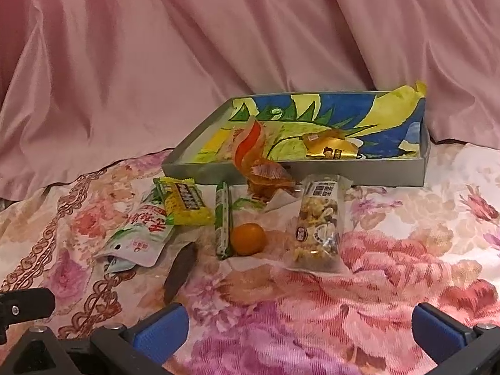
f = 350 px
Suppose the white-green pouch at (141, 235) leans over sideways onto the green stick at (222, 223). Which side of the white-green pouch at (141, 235) should be propped, left or right, camera's view? right
Of the right or left border of the picture, which does the white-green pouch at (141, 235) sit nearer to? left
In image coordinates where y increases downward, which object has the smaller y value: the white-green pouch at (141, 235) or the orange wrapped snack at (266, 177)? the orange wrapped snack
Suppose you stand behind the camera facing the same way. Which shoulder, right or left, is the gold packet at (331, 144) closer to? right
